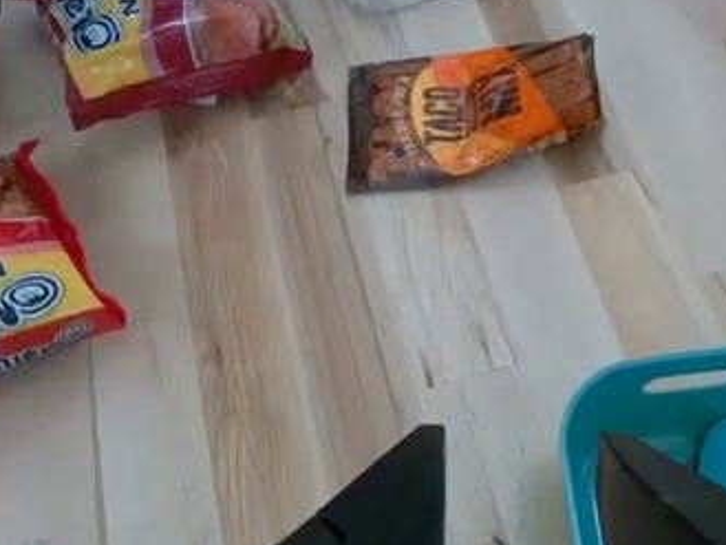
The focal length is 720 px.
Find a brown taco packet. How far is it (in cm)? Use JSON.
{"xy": [453, 111], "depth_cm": 35.0}
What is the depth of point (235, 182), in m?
0.343
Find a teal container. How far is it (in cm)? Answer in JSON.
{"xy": [660, 398], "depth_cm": 25.9}
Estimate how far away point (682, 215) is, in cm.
32.9
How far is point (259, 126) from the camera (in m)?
0.357
